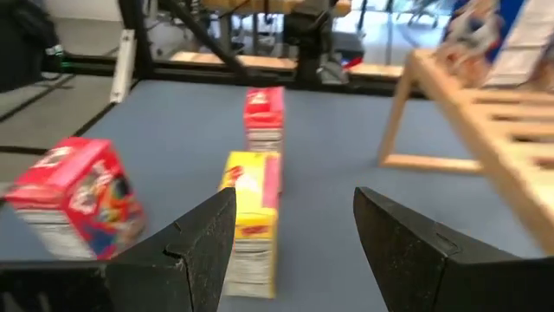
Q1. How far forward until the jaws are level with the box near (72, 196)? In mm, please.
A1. 93

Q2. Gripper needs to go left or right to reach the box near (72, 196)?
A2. left

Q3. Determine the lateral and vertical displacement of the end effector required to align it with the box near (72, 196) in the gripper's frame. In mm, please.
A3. left: 166, down: 50

